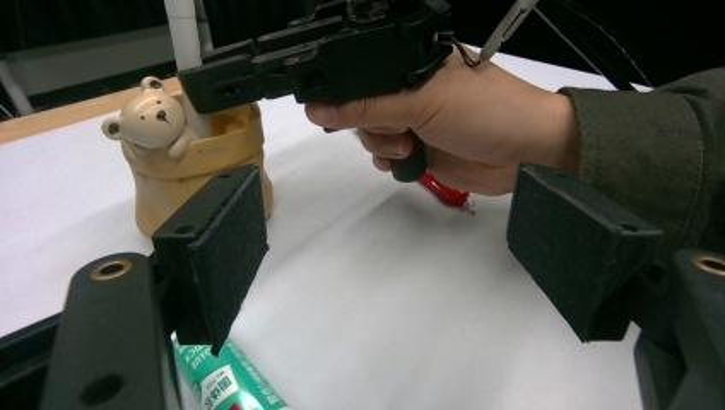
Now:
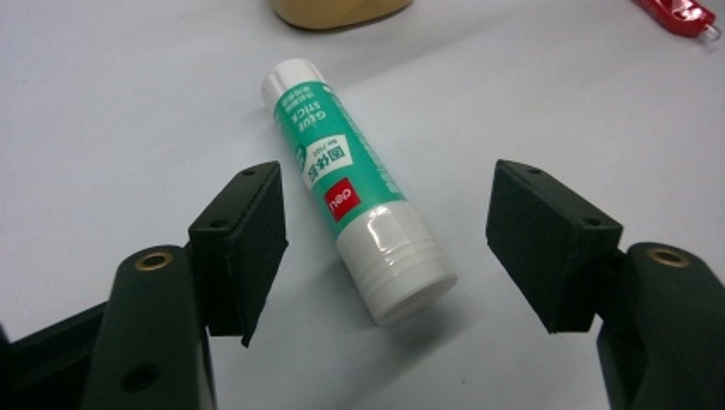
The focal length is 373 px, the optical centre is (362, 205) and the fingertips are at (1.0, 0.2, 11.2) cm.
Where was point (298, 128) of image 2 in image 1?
[191, 367]
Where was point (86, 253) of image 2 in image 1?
out of view
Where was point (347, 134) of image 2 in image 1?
[232, 362]
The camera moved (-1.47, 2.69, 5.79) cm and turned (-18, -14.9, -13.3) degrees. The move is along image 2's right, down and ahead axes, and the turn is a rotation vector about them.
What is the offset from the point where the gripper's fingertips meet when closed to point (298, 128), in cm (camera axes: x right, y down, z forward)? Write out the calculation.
Match in image 1: (191, 367)
Lens distortion: small
Corrected for the turn = (191, 367) rotated by (18, 14.9, 13.3) degrees = (290, 207)
Disparity in y = 207 - 128 = 79 px
Pixels from centre = 207 - 205 = 2 px
Depth = (focal length * move down - pixels from centre * move ahead) / disparity = (373 * 2.69 - 2 * 5.79) / 79 = (1003.37 - 11.58) / 79 = 991.79 / 79 = 12.6 cm
Right of the camera = (x - centre x) * depth / focal length = (298 - 362) * 12.6 / 373 = -2.2 cm
Down from the camera = (y - centre y) * depth / focal length = (128 - 205) * 12.6 / 373 = -2.6 cm
Offset = (right, down, depth) - fingertips = (-2.2, -2.6, 12.6) - (1.0, 0.2, 11.2) = (-3.2, -2.8, 1.4) cm
Between the fingers? no
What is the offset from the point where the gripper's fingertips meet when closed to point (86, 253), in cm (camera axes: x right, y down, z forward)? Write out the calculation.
Match in image 1: out of view, so can't triangulate
Depth by eye ≈ 12.1 cm
Right of the camera ≈ -9.1 cm
Down from the camera ≈ 1.6 cm
Offset = (right, down, depth) - fingertips = (-9.1, 1.6, 12.1) - (1.0, 0.2, 11.2) = (-10.1, 1.4, 0.9) cm
Between the fingers? no
